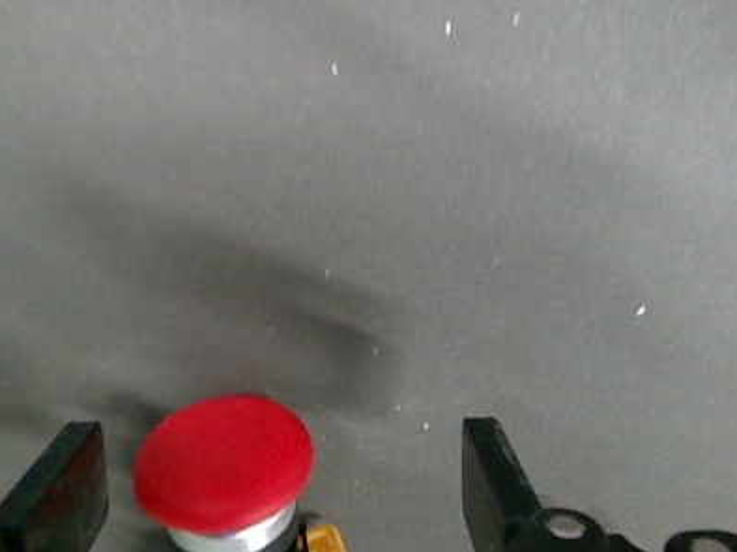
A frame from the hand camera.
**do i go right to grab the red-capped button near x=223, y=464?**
No

